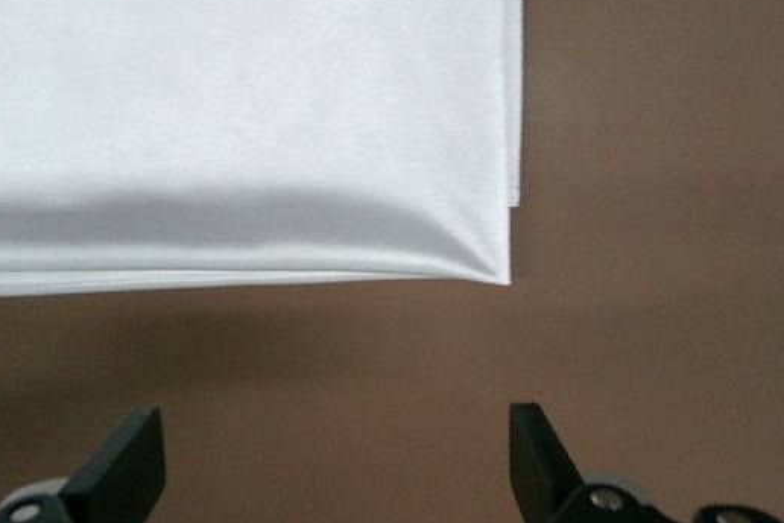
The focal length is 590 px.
> left or right of the gripper, the cloth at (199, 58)? Tell me briefly.
Left, no doubt.
> by how far is the cloth above or below the gripper axis in the wrist cam image
Tell me briefly.
Shift 0.113 meters up to line up.
> 0.2 meters forward along the gripper axis — would that still leave it short of the cloth?
nope
